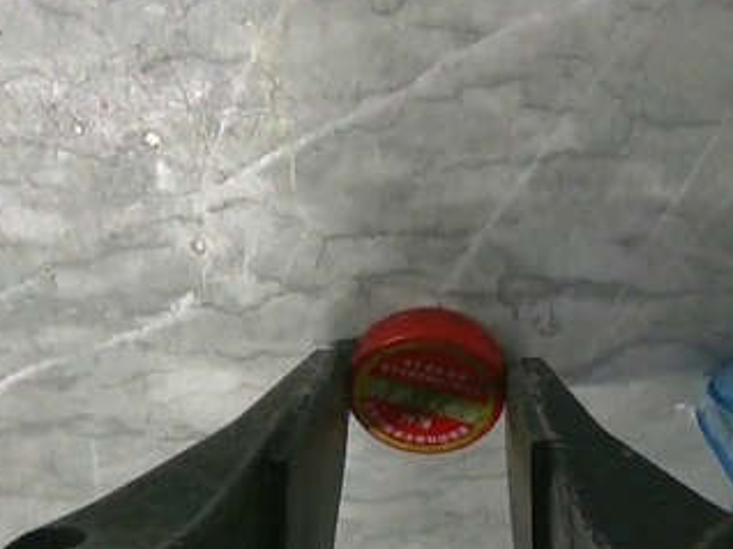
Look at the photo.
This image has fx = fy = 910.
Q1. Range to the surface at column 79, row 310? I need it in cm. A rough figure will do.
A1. About 15 cm.

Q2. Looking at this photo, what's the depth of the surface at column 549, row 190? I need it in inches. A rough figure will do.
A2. About 5 in.

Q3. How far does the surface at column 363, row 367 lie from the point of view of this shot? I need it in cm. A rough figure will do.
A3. About 14 cm.

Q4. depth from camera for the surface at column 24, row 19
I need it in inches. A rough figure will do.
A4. About 5 in.

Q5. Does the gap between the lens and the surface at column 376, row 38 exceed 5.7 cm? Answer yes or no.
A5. Yes.

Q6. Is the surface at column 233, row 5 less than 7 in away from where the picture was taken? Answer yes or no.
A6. Yes.

